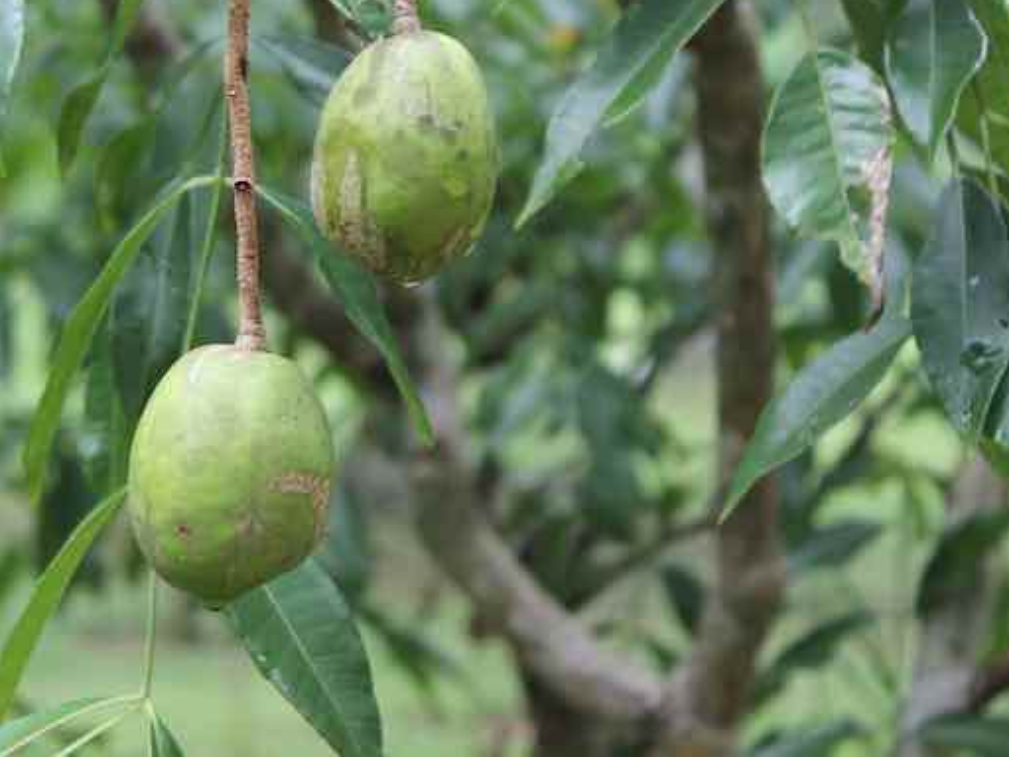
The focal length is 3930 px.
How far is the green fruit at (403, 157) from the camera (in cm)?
105.3
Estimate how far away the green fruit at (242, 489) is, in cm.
103.8
